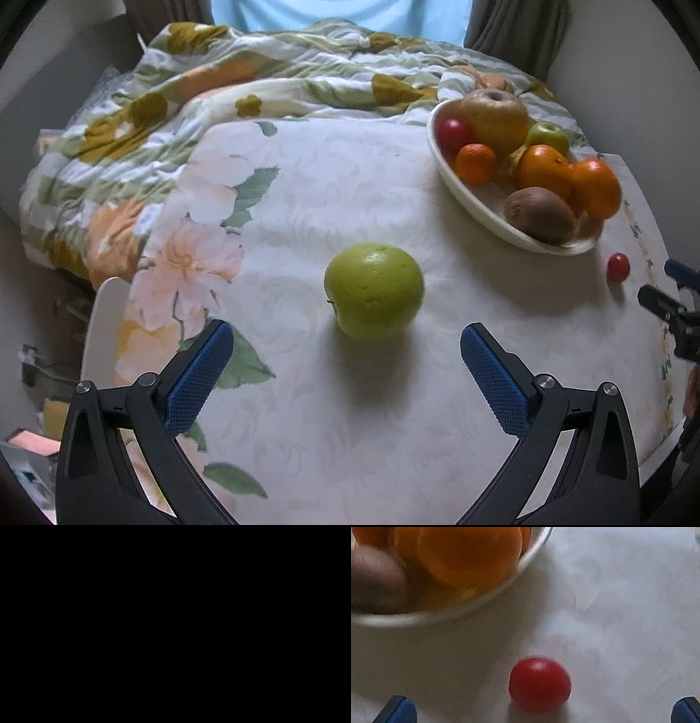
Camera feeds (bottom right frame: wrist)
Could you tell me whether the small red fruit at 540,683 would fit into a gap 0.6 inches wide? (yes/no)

No.

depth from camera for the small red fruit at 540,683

154 millimeters.

